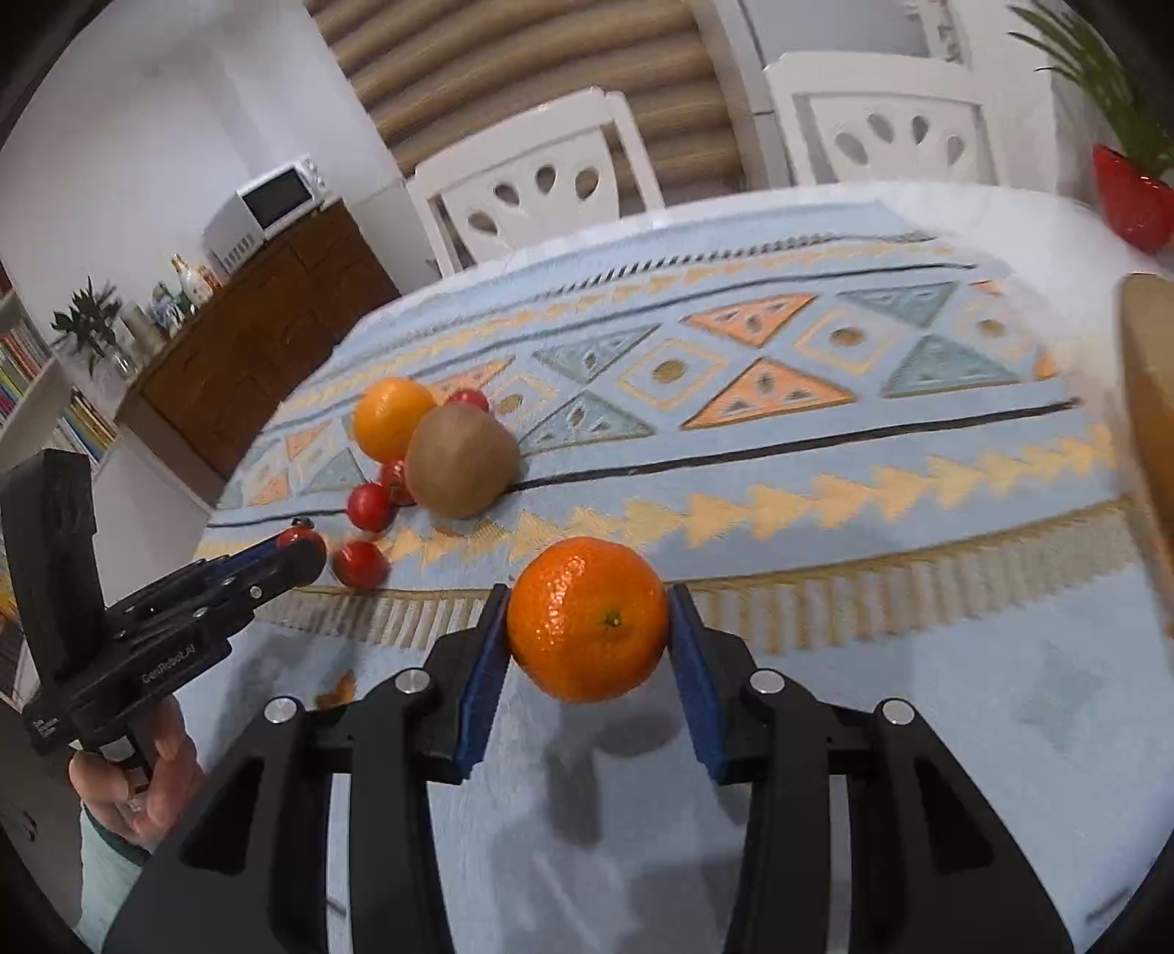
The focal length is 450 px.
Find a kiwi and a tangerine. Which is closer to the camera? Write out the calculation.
Kiwi: at (462, 459), depth: about 20.1 cm
Tangerine: at (588, 607), depth: about 9.9 cm
Comparison: 9.9 < 20.1
Closer: tangerine
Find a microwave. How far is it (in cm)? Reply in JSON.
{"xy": [287, 194], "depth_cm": 113.2}
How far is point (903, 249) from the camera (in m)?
0.231
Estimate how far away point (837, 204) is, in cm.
33.0
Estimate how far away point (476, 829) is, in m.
0.128
